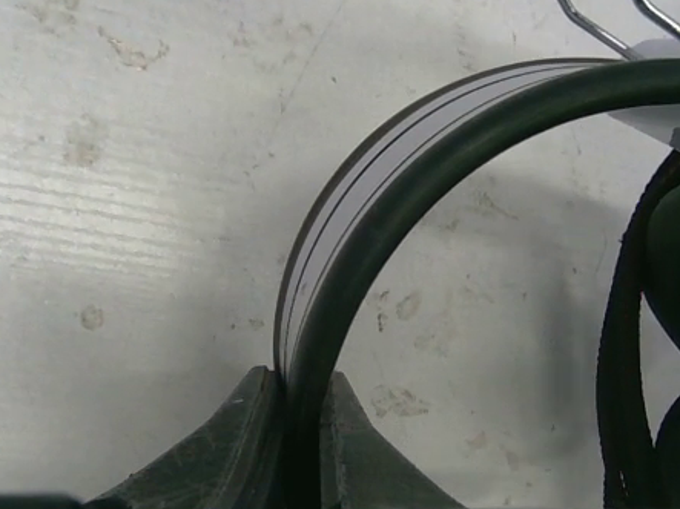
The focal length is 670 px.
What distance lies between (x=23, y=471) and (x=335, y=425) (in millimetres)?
119

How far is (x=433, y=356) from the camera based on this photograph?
226mm

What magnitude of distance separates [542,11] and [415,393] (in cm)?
14.5

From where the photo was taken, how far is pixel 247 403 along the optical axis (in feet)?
0.375

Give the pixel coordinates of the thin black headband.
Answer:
(401, 146)

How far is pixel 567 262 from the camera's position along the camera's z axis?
0.812 ft

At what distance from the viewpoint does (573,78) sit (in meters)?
0.116

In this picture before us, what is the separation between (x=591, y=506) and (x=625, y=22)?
7.29 inches

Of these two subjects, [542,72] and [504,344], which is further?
[504,344]

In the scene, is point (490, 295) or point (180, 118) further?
point (490, 295)

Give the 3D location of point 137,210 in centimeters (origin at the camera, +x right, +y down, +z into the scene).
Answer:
(-5.9, -1.2, 19.2)

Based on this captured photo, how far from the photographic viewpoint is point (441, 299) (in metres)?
0.227

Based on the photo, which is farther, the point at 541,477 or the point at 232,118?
the point at 541,477

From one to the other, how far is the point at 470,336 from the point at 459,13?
111 mm

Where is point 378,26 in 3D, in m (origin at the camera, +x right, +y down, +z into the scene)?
(0.012, -0.074, 0.223)

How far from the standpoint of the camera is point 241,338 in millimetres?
202

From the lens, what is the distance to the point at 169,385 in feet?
0.633

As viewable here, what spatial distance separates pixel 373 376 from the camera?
0.713ft
